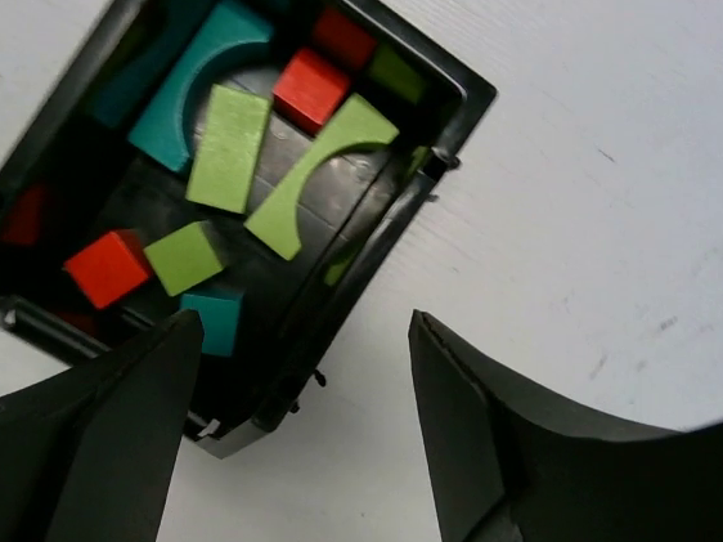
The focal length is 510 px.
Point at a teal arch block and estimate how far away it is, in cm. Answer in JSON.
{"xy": [232, 40], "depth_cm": 20.7}
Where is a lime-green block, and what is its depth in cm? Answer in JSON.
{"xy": [227, 156], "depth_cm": 21.1}
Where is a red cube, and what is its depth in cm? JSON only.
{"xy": [112, 265], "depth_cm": 21.1}
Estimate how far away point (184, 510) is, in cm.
25.1
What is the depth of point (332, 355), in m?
0.252
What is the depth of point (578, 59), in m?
0.252
